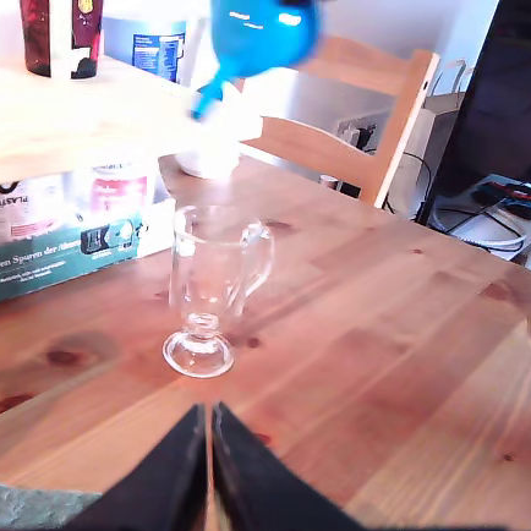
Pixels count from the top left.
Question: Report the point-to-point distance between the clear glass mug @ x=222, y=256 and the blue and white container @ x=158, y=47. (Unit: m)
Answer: 0.435

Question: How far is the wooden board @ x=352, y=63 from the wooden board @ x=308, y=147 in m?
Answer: 0.138

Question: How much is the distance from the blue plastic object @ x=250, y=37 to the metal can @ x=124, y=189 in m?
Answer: 0.194

